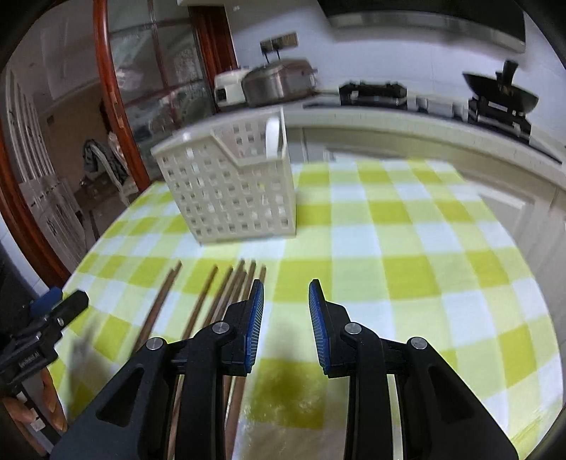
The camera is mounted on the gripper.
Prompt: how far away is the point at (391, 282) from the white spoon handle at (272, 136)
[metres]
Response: My estimate is 0.212m.

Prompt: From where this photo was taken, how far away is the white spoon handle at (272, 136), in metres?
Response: It's about 0.246m away.

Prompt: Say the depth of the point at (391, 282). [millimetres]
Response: I'd say 198mm.

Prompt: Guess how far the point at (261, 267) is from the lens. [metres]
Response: About 0.248m.

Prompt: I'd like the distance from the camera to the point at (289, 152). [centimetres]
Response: About 66.4cm from the camera.

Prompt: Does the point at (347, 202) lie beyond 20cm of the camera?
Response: Yes.

